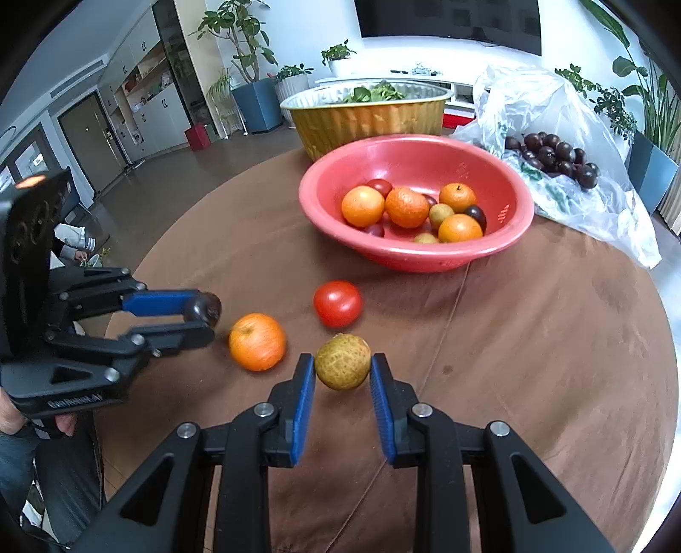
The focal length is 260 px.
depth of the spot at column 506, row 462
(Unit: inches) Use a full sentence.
The spot at column 506, row 462 is at a depth of 1.9in.
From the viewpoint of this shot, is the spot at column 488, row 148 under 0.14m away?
no
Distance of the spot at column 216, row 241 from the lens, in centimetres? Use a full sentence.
Seen from the camera, the spot at column 216, row 241 lies at a depth of 27.3cm.
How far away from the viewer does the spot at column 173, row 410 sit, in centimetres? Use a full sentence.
The spot at column 173, row 410 sits 15.8cm from the camera.
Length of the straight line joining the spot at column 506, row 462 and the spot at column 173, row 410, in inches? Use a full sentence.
The spot at column 506, row 462 and the spot at column 173, row 410 sit about 8.3in from each other.
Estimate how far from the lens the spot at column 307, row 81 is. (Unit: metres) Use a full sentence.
The spot at column 307, row 81 has a depth from the camera of 1.624m.
